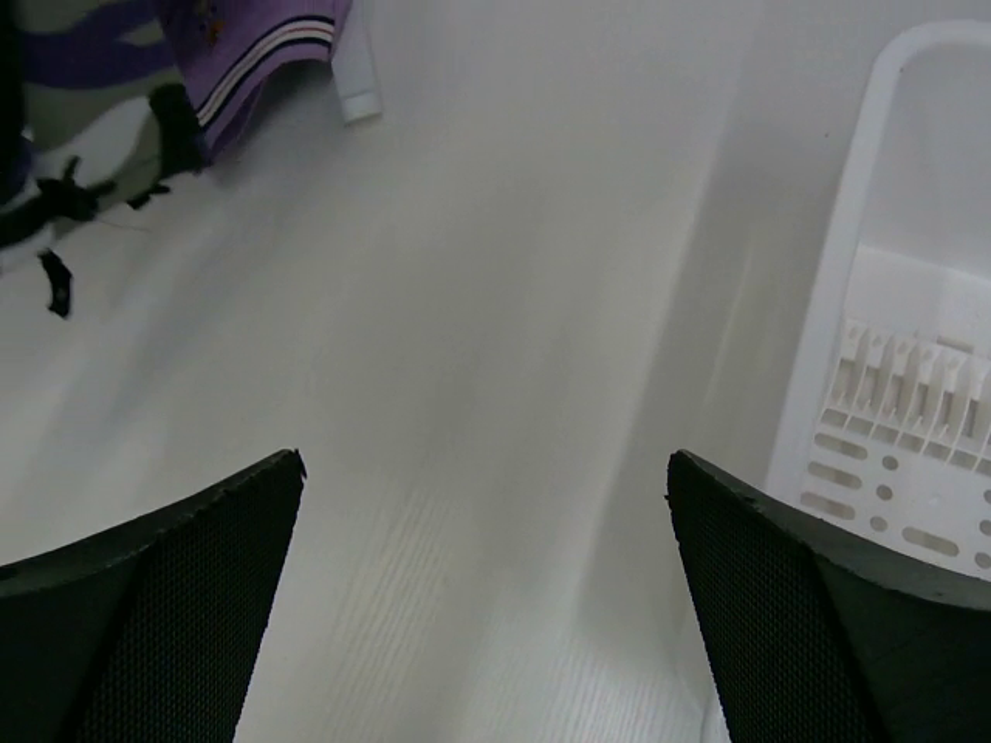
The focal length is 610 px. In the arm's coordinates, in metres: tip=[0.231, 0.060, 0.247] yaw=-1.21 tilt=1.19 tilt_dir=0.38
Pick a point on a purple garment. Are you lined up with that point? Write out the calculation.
Purple garment: at (267, 34)
Spot straight below the gripper: (504, 528)
Gap right in the image ≈ -0.161 m
Gap up in the image ≈ 0.325 m
Image right, in the arm's axes = (cos(yaw), sin(yaw)) = (cos(-1.21), sin(-1.21)) = (0.353, -0.936)
Image up, in the arm's axes = (-sin(yaw), cos(yaw)) = (0.936, 0.353)
Move = gap right · image right + gap up · image up = -0.161 · (0.353, -0.936) + 0.325 · (0.936, 0.353) = (0.247, 0.265) m
Target = tip + move = (0.231, 0.060) + (0.247, 0.265) = (0.478, 0.325) m
Distance to move = √(0.247² + 0.265²) = 0.362 m
Lined up (within 0.02 m)? 0.362 ≥ 0.02, so no
